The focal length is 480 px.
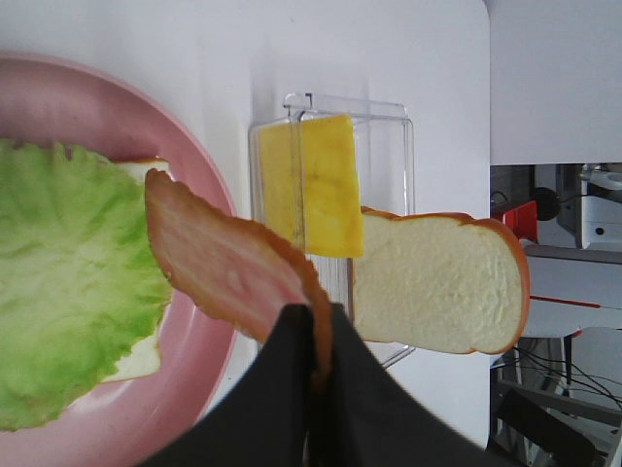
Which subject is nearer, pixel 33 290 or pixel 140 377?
pixel 33 290

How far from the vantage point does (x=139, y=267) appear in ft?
0.760

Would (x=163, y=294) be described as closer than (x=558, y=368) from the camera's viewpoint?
Yes

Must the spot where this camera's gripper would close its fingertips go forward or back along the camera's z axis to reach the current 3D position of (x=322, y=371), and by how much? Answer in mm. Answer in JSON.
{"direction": "back", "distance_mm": 29}

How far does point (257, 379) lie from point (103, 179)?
0.164 metres

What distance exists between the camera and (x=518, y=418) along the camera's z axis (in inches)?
88.60

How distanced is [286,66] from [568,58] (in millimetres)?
378

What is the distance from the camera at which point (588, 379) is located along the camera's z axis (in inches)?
112.27

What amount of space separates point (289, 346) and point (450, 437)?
0.121ft

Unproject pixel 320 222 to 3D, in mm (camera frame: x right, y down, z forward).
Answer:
(6, 6, 278)

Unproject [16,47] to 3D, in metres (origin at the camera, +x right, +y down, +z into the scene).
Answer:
(-0.131, -0.074, 0.216)

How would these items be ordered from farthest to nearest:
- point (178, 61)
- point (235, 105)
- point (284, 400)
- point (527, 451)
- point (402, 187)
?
point (527, 451) → point (402, 187) → point (235, 105) → point (178, 61) → point (284, 400)

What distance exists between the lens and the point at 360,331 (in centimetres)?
39.5

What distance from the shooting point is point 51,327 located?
0.674 ft

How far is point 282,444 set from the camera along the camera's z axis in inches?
2.51

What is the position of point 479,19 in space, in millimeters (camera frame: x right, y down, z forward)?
(203, -228, 576)

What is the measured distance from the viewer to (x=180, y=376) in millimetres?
268

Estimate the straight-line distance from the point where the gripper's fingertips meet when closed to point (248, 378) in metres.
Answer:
0.039

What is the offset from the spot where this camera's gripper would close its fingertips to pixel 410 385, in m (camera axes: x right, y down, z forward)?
(0.103, 0.145, 0.370)

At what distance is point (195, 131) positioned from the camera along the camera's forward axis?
0.288m

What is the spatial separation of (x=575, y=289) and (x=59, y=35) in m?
1.721

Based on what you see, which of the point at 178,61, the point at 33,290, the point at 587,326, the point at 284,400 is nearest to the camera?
the point at 284,400

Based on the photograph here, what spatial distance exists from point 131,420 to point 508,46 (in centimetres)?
56.4

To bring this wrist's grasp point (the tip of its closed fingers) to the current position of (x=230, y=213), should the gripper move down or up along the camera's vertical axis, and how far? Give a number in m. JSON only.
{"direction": "up", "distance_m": 0.031}

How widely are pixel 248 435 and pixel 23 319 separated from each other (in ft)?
0.557

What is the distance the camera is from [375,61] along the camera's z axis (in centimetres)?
42.2

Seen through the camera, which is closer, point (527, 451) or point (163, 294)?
point (163, 294)
